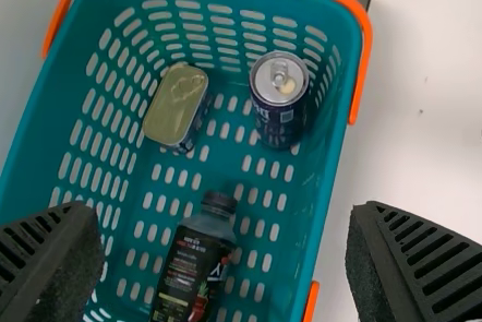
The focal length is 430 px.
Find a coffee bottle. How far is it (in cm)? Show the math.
Location: (192, 274)
Opposite edges: (167, 256), (223, 276)
Apparent size = sqrt((223 - 167)^2 + (276 - 256)^2) = 59 px
True size: about 6.2 cm
Distance = focal length * true size / apparent size = 430 * 6.2 / 59 = 45.2 cm
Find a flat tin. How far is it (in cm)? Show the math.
Location: (177, 107)
Opposite edges: (160, 143), (191, 67)
Apparent size = sqrt((191 - 160)^2 + (143 - 67)^2) = 82 px
True size: about 10.1 cm
Distance = focal length * true size / apparent size = 430 * 10.1 / 82 = 53.0 cm
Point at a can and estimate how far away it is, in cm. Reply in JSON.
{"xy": [279, 100], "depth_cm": 38.5}
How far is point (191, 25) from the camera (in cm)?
46.4
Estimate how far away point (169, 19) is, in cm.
45.8
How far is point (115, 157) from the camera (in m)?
0.48
